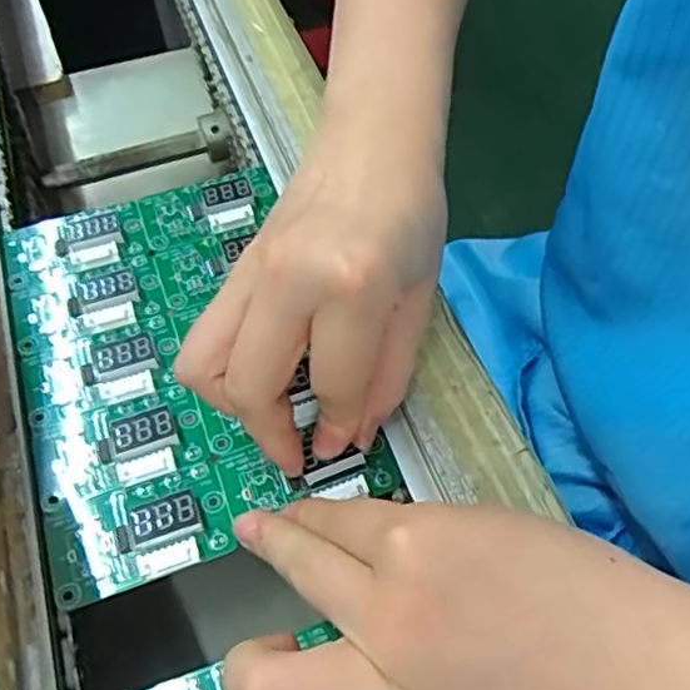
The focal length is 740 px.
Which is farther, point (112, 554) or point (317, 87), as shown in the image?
point (317, 87)

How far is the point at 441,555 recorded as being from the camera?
194 millimetres

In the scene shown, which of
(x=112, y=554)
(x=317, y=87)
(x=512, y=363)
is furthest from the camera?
(x=512, y=363)

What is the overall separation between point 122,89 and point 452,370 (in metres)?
0.415

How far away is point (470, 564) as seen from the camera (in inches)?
7.59

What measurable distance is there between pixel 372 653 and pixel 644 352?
0.174 meters

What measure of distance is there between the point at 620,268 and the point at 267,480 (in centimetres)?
16.8

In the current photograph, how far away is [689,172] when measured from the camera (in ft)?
0.831

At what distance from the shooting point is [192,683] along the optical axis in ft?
0.787

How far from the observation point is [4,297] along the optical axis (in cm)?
32.9

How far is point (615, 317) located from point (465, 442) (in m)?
0.099

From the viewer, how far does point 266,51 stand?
41.0 centimetres

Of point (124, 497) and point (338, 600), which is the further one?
point (124, 497)

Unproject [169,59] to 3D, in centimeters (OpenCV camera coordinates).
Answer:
(-14.0, -22.8, 59.9)

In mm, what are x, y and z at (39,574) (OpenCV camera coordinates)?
(-104, 79, 259)

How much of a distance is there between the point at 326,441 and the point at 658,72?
0.170 m

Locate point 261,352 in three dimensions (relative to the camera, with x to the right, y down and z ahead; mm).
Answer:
(-26, 2, 236)

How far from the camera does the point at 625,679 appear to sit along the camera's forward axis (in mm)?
185

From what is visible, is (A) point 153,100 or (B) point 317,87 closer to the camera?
(B) point 317,87

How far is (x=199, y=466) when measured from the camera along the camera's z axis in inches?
11.21

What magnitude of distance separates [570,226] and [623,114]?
0.075 metres

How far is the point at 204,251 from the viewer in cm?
34.5

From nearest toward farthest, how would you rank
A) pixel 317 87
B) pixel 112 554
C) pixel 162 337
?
pixel 112 554 < pixel 162 337 < pixel 317 87
